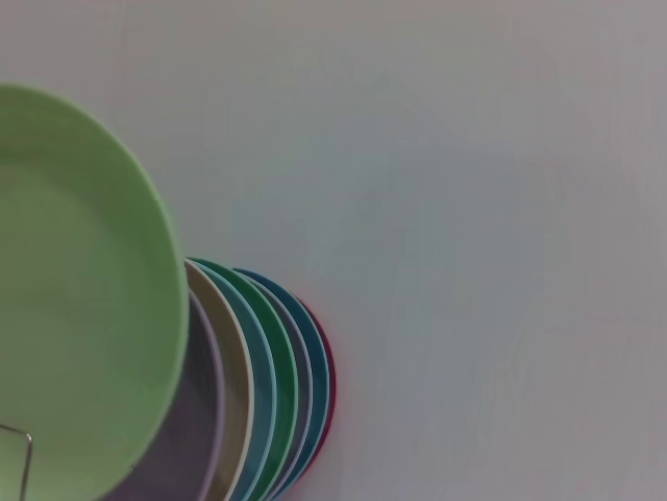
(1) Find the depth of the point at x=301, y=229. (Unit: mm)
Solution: 577 mm
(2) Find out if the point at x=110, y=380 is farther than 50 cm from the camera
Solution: No
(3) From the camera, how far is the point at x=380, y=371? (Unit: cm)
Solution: 54 cm
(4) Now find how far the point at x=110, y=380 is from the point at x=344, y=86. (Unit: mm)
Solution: 353 mm
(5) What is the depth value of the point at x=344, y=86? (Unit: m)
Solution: 0.58 m
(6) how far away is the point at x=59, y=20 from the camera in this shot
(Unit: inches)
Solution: 27 in
